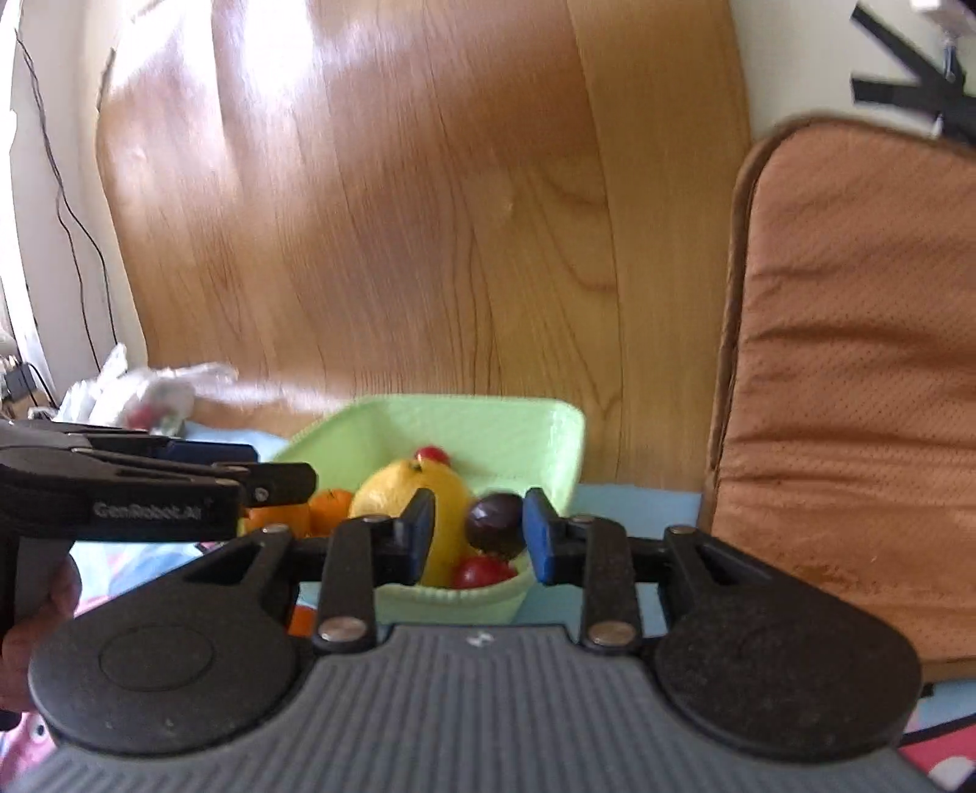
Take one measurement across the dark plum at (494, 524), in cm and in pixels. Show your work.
Actual size ~ 2.5 cm
Endpoints: (492, 492), (496, 555)
Apparent size = sqrt((496 - 492)**2 + (555 - 492)**2) = 63 px
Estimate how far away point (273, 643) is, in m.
0.05
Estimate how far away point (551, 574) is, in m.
0.10
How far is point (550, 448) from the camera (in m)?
0.28
